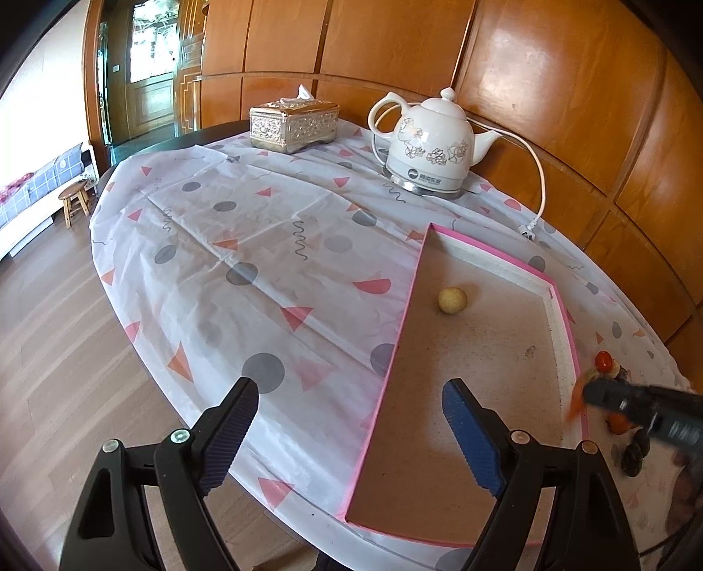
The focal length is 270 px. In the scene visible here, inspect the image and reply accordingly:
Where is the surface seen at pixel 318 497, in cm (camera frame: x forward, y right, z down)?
(14.3, -2.0, 12.5)

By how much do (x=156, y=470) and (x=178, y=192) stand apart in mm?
410

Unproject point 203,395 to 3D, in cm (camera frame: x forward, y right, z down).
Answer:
(17.8, -11.2, 6.9)

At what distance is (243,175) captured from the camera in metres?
0.378

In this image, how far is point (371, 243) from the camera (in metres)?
0.299

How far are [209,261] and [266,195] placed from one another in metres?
0.151

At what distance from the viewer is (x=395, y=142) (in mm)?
394

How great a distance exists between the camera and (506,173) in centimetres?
43.4

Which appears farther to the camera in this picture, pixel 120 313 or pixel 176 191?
pixel 176 191

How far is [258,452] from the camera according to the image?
0.157 m

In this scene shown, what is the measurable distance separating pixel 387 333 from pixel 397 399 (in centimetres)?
5.9

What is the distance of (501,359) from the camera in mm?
217

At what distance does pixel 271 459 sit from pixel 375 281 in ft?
0.593

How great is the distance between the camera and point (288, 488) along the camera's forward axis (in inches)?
5.79

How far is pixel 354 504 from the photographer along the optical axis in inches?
5.07

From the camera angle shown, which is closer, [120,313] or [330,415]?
[330,415]

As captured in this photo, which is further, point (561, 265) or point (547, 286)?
point (561, 265)
